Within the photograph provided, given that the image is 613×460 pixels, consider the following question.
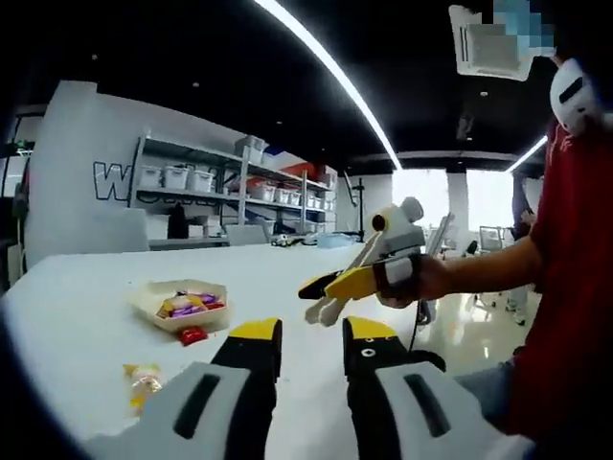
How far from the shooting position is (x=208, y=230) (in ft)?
7.965

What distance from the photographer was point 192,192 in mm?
1995

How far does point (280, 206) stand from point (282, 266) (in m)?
2.843

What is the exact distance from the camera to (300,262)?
91.4 cm

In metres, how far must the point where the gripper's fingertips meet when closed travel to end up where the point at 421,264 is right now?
0.185

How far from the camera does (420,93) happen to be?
221.0cm

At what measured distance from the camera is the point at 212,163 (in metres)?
2.684

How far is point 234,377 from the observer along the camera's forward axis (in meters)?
0.055

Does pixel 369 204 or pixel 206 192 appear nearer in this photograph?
pixel 206 192

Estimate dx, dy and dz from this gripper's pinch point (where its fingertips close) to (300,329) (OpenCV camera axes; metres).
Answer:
(-0.014, 0.113, 0.182)

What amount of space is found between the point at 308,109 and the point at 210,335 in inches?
141.27

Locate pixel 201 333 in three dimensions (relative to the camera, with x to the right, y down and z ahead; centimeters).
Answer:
(-16.2, 15.3, 24.1)

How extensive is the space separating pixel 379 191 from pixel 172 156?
16.545 ft

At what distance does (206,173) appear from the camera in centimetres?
215.0

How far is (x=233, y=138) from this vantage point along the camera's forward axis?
10.228 feet

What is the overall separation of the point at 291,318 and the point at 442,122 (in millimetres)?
4206

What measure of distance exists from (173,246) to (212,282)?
2.025 m

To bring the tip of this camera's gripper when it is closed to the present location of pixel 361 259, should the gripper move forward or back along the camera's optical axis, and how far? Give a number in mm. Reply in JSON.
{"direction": "forward", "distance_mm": 109}

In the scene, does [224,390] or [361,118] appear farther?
[361,118]

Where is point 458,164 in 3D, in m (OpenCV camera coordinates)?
(3.861, -1.721, 4.043)

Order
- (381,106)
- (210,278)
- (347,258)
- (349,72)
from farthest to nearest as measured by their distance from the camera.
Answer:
(381,106) > (349,72) > (347,258) > (210,278)

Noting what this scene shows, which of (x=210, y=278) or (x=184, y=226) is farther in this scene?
(x=184, y=226)

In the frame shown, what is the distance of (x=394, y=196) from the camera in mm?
5155

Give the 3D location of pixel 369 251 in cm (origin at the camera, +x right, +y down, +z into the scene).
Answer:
(7.0, 2.5, 23.3)

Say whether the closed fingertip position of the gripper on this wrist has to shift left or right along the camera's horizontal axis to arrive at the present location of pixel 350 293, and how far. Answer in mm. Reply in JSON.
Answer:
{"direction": "right", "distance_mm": 37}

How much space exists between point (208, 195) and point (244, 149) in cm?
92.3

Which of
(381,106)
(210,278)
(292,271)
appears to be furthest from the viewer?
(381,106)
